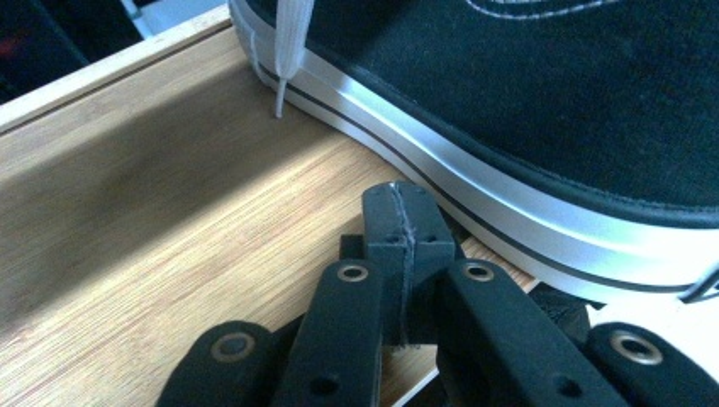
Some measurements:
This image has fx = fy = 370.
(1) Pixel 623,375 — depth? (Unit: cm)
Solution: That's 5.1 centimetres.
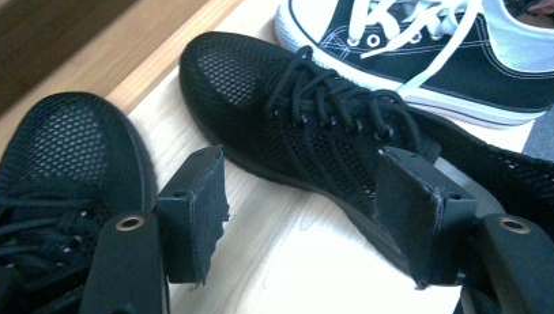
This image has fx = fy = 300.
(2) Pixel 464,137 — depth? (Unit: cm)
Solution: That's 16.1 centimetres.
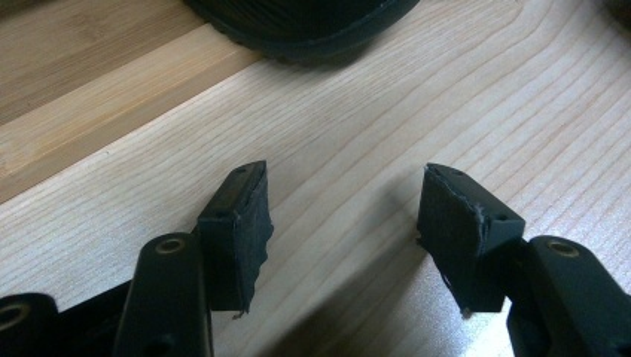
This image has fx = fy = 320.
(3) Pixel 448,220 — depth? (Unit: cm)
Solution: That's 7.9 centimetres.
